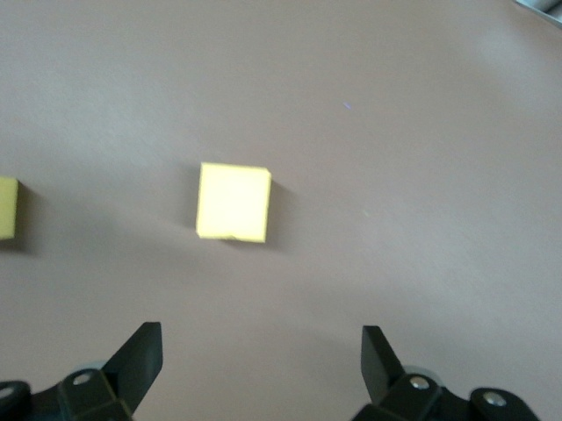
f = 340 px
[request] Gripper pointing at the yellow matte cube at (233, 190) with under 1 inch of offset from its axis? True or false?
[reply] False
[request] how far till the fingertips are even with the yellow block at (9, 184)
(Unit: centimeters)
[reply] About 17.7 centimeters, forward only.
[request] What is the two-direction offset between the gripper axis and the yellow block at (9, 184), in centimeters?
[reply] The gripper should go 26.2 centimeters left and 7.6 centimeters up.
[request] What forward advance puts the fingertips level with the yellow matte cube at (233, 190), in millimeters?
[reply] Approx. 141 millimeters.
